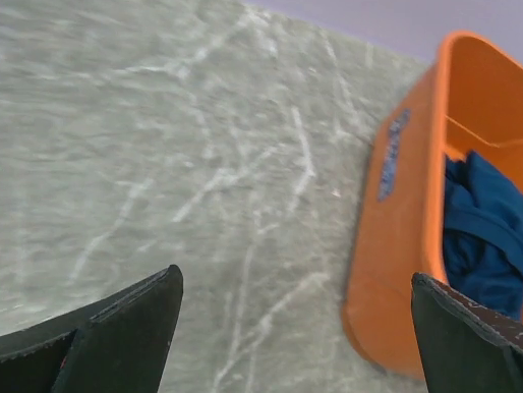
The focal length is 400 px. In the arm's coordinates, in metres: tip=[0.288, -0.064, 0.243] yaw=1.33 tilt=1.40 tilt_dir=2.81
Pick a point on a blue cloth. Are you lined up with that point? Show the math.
Blue cloth: pixel (487, 227)
Where the gripper would land, going straight down: (177, 368)
Error right in the picture ~ 0.279 m
Error up in the picture ~ 0.155 m
Picture right, in the arm's axes = (cos(yaw), sin(yaw)) = (cos(1.33), sin(1.33)) = (0.238, 0.971)
Picture up, in the arm's axes = (-sin(yaw), cos(yaw)) = (-0.971, 0.238)
Move = error right * picture right + error up * picture up = 0.279 * (0.238, 0.971) + 0.155 * (-0.971, 0.238) = (-0.084, 0.308) m
Goal = tip + move = (0.288, -0.064) + (-0.084, 0.308) = (0.204, 0.244) m
Distance to move = sqrt((-0.084)**2 + 0.308**2) = 0.319 m
Lined up (within 0.02 m)? 0.319 >= 0.02, so no
